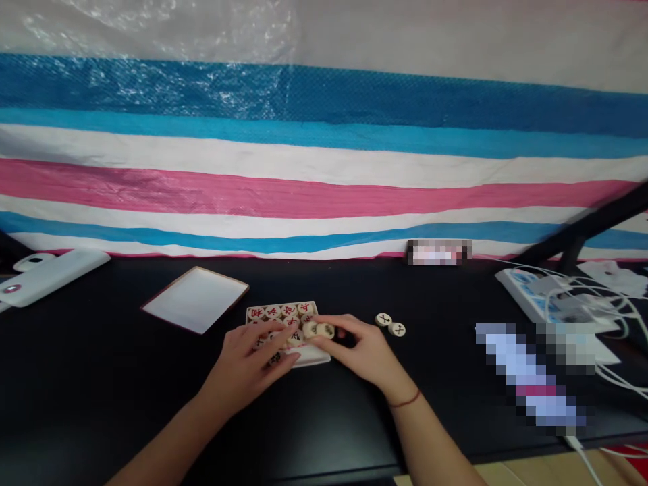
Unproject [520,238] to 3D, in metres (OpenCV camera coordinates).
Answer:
(0.458, -0.015, 0.546)

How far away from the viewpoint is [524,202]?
42.9 cm

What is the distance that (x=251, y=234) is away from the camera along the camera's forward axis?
1.078ft

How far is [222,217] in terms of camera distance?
0.30m

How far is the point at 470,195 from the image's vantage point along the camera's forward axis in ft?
1.18

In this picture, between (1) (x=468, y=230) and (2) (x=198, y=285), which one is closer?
(2) (x=198, y=285)

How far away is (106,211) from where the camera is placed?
271 mm

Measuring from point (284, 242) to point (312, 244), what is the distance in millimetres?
59

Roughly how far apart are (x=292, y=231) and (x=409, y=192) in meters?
0.19

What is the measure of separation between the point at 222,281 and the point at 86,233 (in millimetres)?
250

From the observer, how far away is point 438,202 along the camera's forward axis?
0.36m

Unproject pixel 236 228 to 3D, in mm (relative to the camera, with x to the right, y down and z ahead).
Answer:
(-136, -30, 315)

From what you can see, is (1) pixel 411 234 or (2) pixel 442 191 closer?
(2) pixel 442 191

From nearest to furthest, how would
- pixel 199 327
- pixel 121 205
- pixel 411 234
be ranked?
pixel 121 205 < pixel 199 327 < pixel 411 234

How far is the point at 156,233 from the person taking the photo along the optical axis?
329mm

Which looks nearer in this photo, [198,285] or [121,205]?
[121,205]

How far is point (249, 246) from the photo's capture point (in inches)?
14.68

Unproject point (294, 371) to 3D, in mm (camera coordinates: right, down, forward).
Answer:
(-52, 300, 374)

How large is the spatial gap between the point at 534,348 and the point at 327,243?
412 millimetres

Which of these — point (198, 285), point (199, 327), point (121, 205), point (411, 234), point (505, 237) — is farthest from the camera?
point (505, 237)

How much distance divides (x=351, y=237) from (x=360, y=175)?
0.18 m

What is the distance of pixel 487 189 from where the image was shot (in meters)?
0.35

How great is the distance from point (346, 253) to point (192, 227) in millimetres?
326
